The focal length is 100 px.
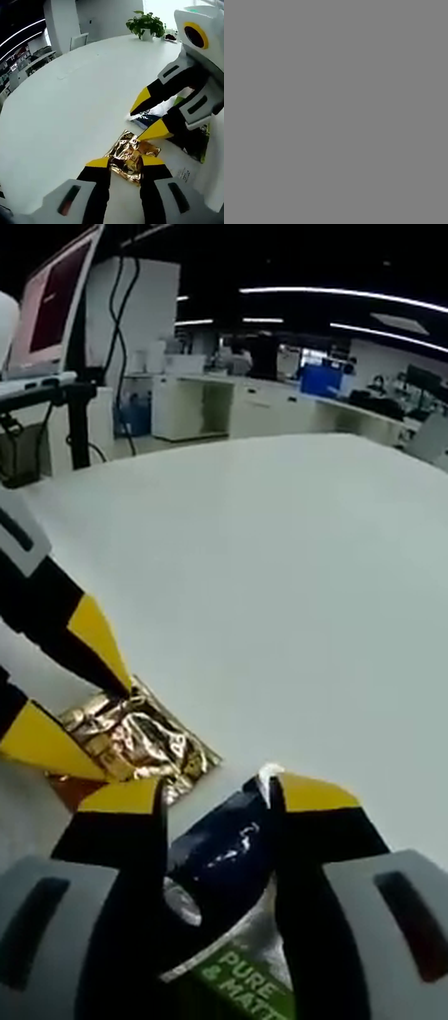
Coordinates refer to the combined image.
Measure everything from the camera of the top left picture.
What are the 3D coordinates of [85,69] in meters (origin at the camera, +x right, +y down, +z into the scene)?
(-0.107, -0.168, 0.355)

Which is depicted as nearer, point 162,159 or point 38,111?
point 162,159

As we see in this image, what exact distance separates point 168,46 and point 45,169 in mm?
965

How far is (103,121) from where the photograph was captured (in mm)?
177

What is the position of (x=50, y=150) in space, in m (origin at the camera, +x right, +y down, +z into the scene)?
(-0.118, 0.073, 0.149)

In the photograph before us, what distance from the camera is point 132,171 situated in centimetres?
11.3

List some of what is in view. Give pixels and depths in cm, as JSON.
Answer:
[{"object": "white table", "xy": [61, 107], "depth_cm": 22.4}, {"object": "crumpled gold foil packet", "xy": [129, 152], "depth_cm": 13.3}]

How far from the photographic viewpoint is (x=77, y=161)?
0.439 feet

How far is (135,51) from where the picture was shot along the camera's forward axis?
0.44 metres

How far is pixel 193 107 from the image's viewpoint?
7.5cm

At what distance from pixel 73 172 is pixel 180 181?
13.9cm

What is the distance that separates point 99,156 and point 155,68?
0.32 metres

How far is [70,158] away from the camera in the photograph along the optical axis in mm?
138

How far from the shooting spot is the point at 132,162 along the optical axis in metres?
0.12

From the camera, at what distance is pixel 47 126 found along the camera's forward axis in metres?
0.19

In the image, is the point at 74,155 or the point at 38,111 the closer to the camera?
the point at 74,155

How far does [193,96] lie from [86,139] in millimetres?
164

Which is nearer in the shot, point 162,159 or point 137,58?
point 162,159
